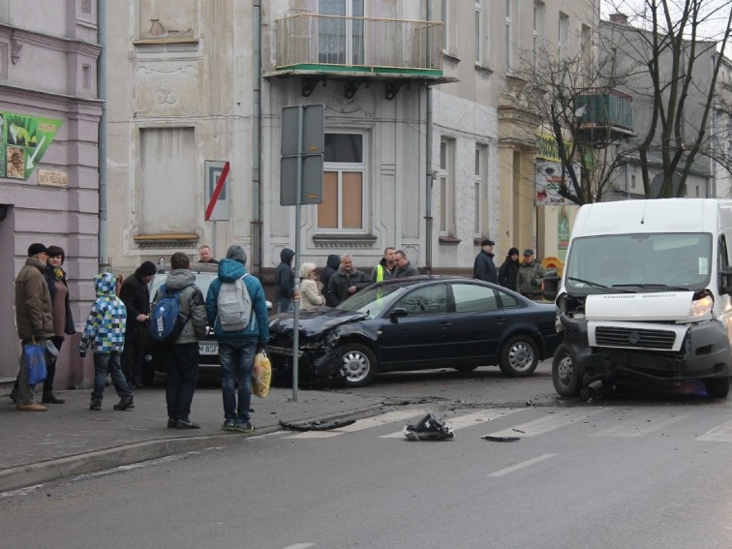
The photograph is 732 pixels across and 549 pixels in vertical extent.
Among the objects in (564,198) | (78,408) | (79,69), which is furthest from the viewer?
(564,198)

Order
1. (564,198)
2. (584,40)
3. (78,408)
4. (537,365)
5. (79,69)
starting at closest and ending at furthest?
(78,408) < (79,69) < (537,365) < (564,198) < (584,40)

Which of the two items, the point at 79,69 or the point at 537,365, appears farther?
the point at 537,365

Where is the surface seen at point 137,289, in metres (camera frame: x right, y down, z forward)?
(-2.94, 0.19, 16.55)

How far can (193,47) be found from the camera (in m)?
26.6

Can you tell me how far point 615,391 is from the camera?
17349 mm

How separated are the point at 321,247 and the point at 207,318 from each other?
13713mm

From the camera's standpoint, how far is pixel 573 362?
16075mm

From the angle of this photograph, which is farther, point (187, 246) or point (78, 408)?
point (187, 246)

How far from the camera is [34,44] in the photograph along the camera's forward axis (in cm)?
1688

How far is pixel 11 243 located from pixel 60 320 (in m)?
1.88

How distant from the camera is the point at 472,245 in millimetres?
31404

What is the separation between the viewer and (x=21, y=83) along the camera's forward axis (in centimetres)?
1667

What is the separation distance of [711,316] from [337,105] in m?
13.1

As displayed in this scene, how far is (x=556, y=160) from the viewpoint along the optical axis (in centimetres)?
3587

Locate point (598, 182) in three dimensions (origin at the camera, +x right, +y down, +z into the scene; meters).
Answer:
(5.94, -2.34, 32.97)

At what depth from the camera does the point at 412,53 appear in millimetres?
27184

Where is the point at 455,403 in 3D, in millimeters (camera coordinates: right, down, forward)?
(1138, 1637, 16419)

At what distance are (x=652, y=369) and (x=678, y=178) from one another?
36430mm

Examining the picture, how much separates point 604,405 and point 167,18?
14686mm

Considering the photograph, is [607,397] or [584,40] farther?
[584,40]

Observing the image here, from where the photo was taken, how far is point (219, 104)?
87.4ft

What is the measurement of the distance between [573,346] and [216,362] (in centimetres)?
483
